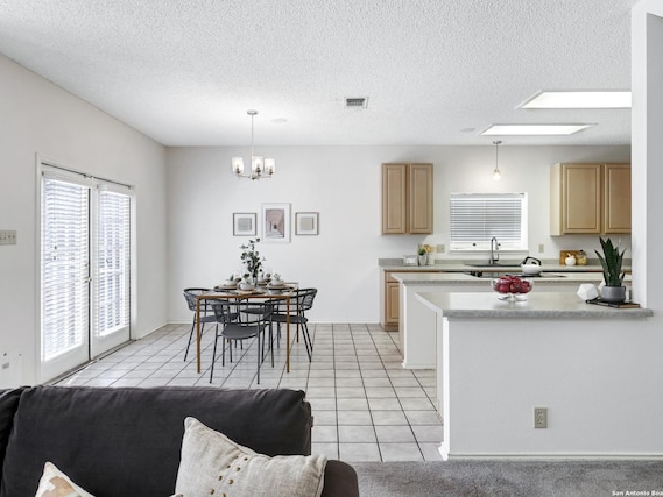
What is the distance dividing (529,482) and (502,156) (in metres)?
5.47

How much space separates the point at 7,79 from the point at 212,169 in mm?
3511

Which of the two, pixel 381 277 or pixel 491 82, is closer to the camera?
pixel 491 82

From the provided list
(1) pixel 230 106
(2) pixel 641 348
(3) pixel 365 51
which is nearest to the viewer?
(2) pixel 641 348

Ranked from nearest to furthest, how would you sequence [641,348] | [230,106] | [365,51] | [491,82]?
[641,348], [365,51], [491,82], [230,106]

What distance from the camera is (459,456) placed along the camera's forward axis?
2.63m

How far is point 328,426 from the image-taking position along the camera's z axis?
3.18 metres

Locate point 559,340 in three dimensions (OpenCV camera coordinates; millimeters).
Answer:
(1272, 513, 2624)

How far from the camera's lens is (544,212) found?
7.02 metres

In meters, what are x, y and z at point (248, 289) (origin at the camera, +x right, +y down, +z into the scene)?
(-0.82, 0.40, 4.72)

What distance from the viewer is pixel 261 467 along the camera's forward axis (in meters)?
1.08

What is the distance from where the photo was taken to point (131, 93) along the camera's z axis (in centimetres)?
448

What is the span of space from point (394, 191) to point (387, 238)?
2.34 ft

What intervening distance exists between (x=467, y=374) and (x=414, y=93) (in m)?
2.81

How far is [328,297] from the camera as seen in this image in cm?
703

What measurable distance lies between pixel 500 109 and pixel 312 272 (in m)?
3.44

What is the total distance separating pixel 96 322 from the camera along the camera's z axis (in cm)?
506

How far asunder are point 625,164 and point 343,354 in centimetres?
484

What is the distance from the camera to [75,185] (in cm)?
459

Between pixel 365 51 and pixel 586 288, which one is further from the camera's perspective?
pixel 365 51

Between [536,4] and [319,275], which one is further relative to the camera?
[319,275]

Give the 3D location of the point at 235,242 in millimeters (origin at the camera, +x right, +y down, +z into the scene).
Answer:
(-1415, -86, 7067)

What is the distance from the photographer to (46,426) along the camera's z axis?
1340mm
